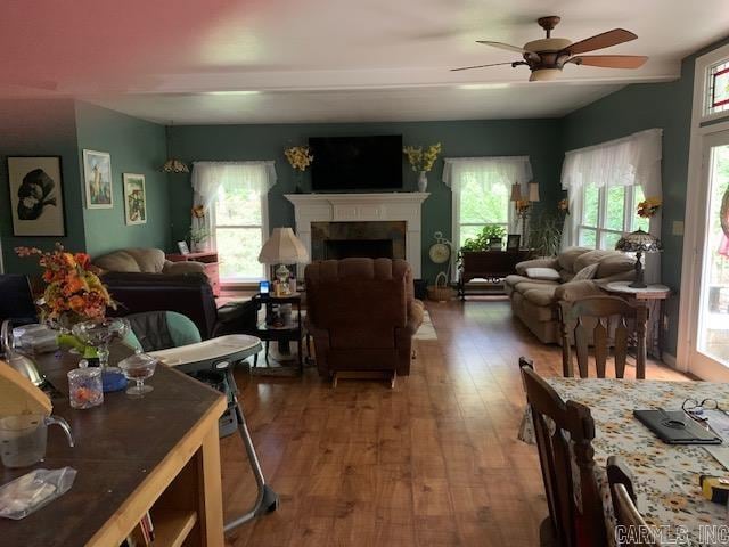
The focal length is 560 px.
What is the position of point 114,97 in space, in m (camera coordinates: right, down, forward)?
(-2.77, -1.95, 6.15)

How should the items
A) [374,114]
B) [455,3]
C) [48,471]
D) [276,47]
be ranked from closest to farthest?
[48,471]
[455,3]
[276,47]
[374,114]

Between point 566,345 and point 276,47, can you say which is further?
point 276,47

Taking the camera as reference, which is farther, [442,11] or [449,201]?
[449,201]

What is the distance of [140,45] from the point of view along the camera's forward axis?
3.87 metres

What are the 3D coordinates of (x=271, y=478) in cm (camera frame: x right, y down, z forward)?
(-49, 107, 291)

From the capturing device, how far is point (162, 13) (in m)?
3.20

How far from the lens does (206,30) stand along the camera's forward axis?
3.56 meters

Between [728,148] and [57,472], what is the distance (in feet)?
14.7

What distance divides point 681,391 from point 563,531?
812 mm

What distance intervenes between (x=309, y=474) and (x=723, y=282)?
3335 millimetres

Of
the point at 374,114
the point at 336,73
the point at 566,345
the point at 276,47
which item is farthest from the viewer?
the point at 374,114

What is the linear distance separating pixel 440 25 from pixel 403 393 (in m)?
2.55

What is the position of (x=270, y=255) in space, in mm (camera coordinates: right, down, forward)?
(-776, -146, 4582)

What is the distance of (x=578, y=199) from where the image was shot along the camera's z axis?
24.7 feet

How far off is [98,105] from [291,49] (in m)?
3.61

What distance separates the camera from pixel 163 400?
161 cm

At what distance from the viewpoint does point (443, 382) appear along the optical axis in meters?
4.35

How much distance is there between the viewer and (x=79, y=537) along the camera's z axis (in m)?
0.97

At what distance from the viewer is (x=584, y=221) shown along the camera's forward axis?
7367mm

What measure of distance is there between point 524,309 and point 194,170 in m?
5.37

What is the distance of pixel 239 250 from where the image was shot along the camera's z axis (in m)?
8.79

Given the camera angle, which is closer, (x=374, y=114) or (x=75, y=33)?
(x=75, y=33)
